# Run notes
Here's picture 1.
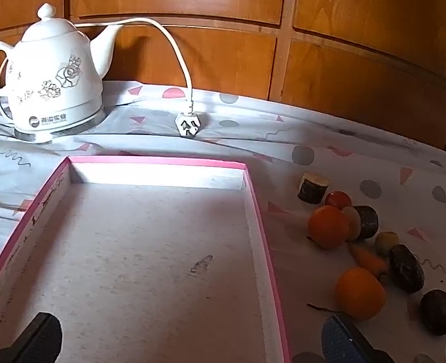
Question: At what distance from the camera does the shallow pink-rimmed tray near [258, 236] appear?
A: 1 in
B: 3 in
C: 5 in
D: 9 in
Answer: D

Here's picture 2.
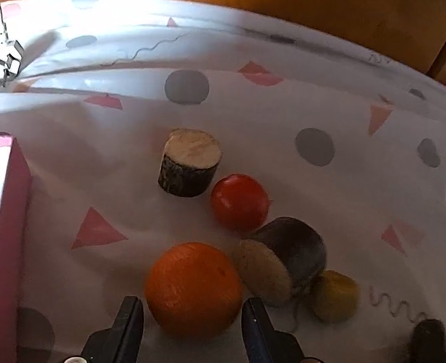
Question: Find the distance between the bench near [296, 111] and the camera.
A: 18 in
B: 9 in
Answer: B

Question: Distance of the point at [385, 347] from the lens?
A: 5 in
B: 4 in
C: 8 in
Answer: A

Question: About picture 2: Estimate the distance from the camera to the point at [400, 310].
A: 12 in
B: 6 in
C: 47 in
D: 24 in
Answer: B

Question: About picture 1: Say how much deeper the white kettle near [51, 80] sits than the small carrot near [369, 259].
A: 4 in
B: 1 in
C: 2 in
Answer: A

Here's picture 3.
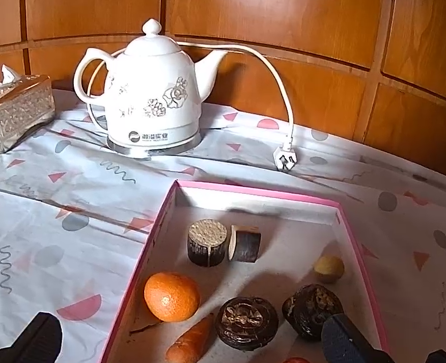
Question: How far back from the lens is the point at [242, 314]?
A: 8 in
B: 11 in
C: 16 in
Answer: A

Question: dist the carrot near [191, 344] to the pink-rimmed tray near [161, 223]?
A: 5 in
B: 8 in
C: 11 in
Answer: A

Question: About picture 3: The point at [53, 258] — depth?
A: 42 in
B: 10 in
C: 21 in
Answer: B

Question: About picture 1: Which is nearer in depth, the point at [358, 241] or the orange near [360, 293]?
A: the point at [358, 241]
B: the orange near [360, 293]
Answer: B

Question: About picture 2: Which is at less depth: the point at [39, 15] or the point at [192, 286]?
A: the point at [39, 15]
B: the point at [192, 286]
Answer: B

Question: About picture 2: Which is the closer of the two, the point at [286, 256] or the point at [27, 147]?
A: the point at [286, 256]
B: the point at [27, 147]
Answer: A

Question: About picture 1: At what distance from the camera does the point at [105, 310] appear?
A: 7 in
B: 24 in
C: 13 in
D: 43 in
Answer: A

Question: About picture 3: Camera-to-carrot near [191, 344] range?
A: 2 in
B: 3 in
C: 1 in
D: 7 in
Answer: D

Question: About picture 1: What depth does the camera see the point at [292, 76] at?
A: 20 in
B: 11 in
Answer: A

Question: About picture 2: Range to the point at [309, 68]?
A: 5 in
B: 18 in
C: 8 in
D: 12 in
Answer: D

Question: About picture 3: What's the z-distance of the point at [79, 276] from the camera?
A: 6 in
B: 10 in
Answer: B

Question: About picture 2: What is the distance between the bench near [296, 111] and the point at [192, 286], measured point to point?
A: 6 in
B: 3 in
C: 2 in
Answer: A

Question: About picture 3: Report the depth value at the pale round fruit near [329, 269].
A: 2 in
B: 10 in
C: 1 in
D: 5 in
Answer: B

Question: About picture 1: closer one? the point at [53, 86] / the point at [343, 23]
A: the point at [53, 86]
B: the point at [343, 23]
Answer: A

